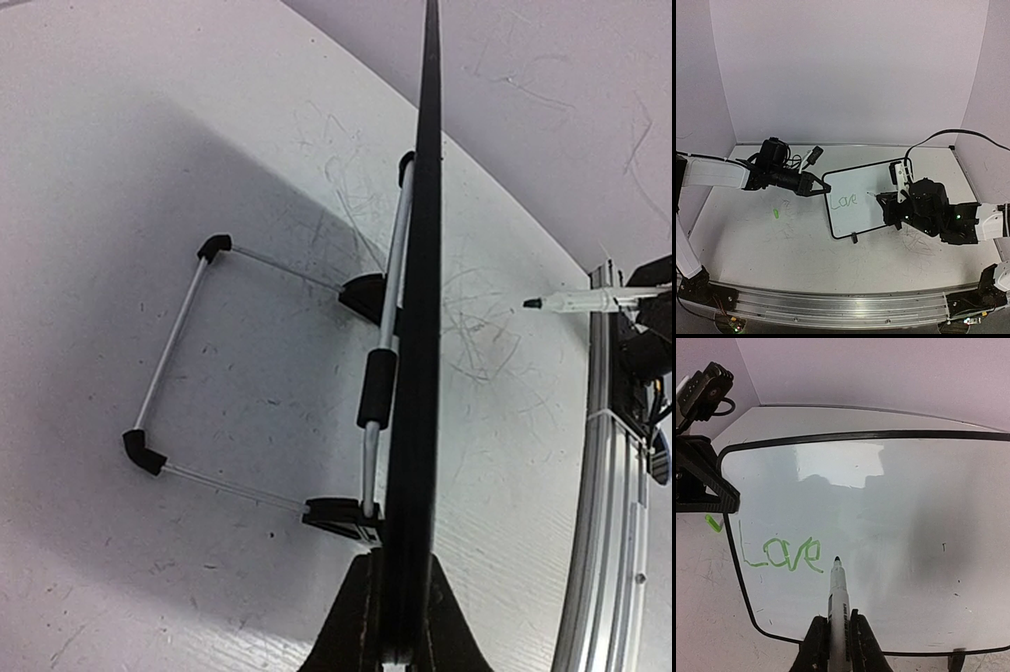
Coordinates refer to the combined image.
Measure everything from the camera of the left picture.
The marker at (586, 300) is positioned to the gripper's right.
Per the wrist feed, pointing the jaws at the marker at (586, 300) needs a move up.
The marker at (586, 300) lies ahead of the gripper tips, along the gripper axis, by 4.0 in.
